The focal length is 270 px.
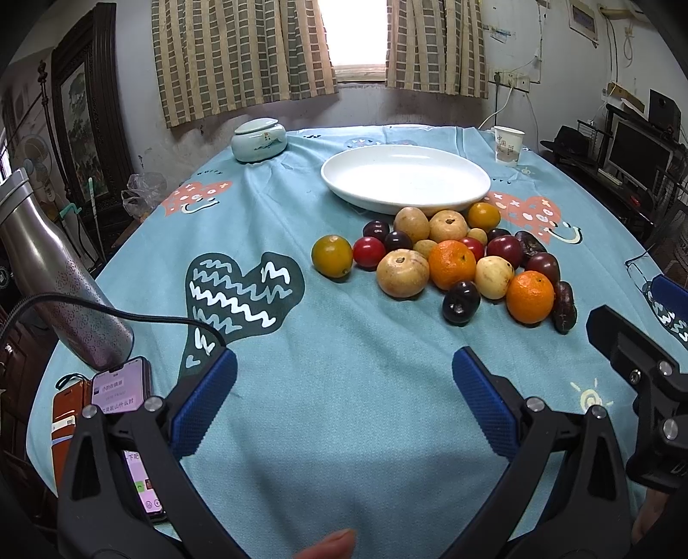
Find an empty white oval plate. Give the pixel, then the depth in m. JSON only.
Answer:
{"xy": [404, 179], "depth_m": 0.402}

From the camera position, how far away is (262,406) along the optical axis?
0.16 meters

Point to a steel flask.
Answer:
(52, 275)

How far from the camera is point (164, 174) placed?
1206mm

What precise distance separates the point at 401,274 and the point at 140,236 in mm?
413

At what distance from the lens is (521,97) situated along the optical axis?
896 mm

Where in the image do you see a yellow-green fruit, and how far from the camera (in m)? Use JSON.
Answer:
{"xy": [332, 256], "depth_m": 0.237}

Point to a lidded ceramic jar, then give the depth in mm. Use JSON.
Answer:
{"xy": [259, 140], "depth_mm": 519}

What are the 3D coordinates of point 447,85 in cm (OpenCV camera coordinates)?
(41.7, -74.8, 80.6)

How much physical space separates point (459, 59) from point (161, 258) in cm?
119.7

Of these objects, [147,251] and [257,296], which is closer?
[257,296]

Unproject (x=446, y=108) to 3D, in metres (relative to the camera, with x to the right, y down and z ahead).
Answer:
(0.485, -0.780, 1.012)

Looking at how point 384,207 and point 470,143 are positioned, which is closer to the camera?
point 384,207

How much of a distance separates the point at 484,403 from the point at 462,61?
3.983 ft

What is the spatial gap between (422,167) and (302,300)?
0.34 meters

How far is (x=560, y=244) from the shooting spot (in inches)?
10.41

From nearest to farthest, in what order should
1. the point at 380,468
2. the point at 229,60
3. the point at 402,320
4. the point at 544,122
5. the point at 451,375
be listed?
1. the point at 380,468
2. the point at 451,375
3. the point at 402,320
4. the point at 229,60
5. the point at 544,122

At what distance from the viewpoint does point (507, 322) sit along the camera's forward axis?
19.5cm

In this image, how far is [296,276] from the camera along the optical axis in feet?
0.82

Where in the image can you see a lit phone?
[120, 387]

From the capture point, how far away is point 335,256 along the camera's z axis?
0.24 metres

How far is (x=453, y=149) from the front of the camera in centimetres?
52.9
